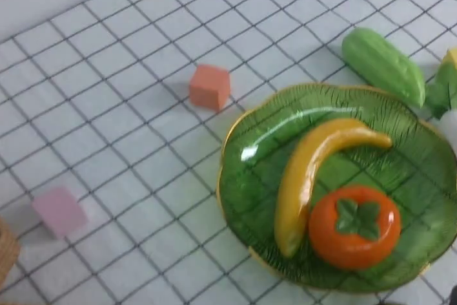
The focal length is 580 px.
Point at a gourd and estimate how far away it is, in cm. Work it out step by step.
Position in the image: (384, 66)
Opposite edges: (346, 36), (424, 99)
Span in the image = sqrt((424 - 346)**2 + (99 - 36)**2) = 100 px
True span ~ 12.0 cm
Depth = focal length * true span / span in the image = 580 * 12.0 / 100 = 69.6 cm
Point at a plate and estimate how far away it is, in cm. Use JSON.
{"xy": [410, 170], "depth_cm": 63.2}
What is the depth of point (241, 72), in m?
0.719
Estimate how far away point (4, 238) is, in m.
0.508
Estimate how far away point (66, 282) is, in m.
0.567
